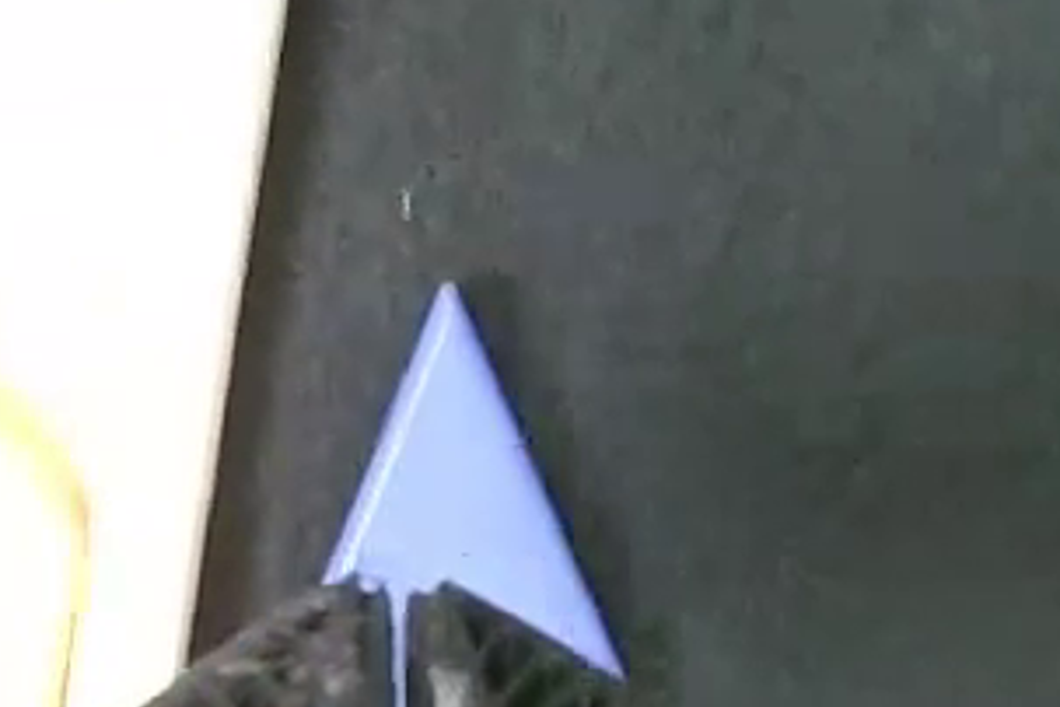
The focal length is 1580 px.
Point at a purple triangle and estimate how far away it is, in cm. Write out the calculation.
Position in the image: (449, 481)
Edges: (325, 567), (537, 475)
Apparent size = sqrt((537 - 325)^2 + (567 - 475)^2) = 231 px
Actual size: about 2.5 cm
Depth = focal length * actual size / apparent size = 1580 * 2.5 / 231 = 17.1 cm
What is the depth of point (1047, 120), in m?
0.16
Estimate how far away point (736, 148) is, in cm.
15.8
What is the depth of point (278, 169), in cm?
15.8
